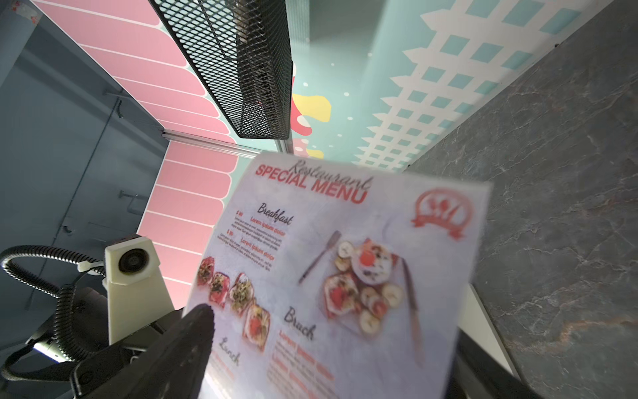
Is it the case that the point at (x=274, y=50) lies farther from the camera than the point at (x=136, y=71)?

No

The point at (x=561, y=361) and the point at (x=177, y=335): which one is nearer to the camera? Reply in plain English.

The point at (x=177, y=335) is closer to the camera.

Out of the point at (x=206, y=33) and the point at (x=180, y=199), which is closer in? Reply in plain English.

The point at (x=206, y=33) is the nearer one.

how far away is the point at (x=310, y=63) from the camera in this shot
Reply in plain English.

Looks like 45.0 cm.

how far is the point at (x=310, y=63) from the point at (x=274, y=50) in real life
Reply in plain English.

Roughly 24.1 cm.

